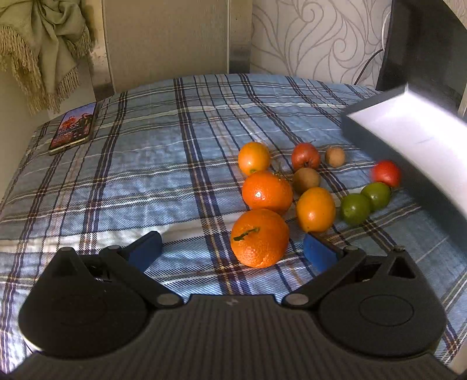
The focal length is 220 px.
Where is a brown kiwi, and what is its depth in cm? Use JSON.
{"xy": [306, 180], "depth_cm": 18.0}
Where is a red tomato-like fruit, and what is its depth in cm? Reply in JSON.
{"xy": [386, 173], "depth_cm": 17.7}
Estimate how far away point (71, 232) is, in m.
0.148
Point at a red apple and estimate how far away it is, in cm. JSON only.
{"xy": [306, 155], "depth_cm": 19.9}
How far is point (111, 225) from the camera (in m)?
0.158
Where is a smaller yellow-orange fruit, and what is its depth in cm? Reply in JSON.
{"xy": [253, 157], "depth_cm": 19.3}
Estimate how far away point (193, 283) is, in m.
0.125
